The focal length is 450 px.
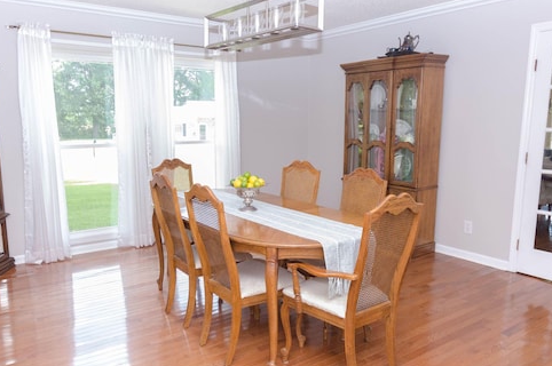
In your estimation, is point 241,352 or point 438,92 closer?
point 241,352

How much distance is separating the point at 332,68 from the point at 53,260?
3.95 meters

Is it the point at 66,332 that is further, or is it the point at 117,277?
the point at 117,277

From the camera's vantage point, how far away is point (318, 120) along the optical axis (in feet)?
20.0

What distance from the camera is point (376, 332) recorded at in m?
2.95

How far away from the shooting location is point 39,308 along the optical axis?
324 centimetres

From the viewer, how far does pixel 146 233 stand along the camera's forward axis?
4802 mm

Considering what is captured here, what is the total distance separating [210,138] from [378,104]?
199 centimetres

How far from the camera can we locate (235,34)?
3066 mm

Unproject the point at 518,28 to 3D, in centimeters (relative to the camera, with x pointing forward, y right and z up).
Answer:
(399, 208, 134)

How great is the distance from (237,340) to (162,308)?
93 centimetres

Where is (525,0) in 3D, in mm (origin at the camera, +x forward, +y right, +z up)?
(3924, 2103, 1542)

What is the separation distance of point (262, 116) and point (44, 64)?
102 inches

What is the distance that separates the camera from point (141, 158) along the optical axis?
469 cm

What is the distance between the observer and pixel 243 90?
18.2 ft

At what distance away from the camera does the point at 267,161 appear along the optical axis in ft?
19.4

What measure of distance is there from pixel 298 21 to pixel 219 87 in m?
2.92

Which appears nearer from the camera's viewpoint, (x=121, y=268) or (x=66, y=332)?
(x=66, y=332)

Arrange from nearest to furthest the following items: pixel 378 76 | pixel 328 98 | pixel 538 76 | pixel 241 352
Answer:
1. pixel 241 352
2. pixel 538 76
3. pixel 378 76
4. pixel 328 98

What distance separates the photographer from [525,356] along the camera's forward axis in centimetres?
266

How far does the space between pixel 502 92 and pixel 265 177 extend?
290 cm

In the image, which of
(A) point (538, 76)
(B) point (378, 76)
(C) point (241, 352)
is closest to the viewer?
(C) point (241, 352)

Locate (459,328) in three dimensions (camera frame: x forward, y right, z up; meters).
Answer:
(3.01, 1.22, -0.97)
